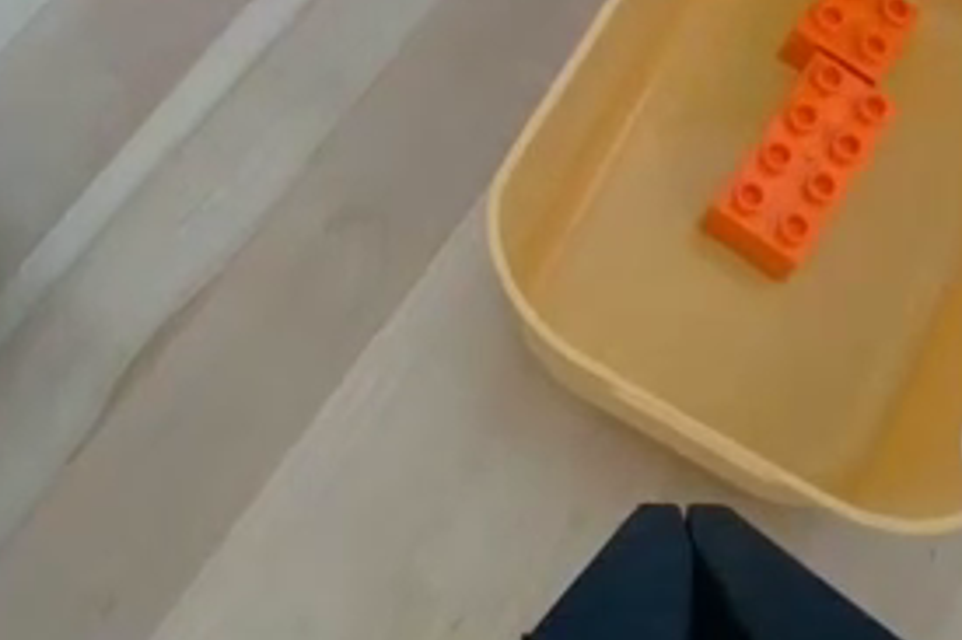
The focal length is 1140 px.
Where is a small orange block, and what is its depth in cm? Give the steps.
Pixel: (858, 22)
Endpoints: (813, 6), (893, 62)
Span in pixels = √((893 - 813)² + (62 - 6)²) = 98 px
True span ≈ 3.2 cm
Depth = focal length · true span / span in pixels = 1140 · 3.2 / 98 = 37.2 cm
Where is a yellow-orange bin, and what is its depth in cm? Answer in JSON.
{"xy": [813, 382], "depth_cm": 35.6}
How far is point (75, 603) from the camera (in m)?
0.313
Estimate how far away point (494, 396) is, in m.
0.343
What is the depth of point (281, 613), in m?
0.321
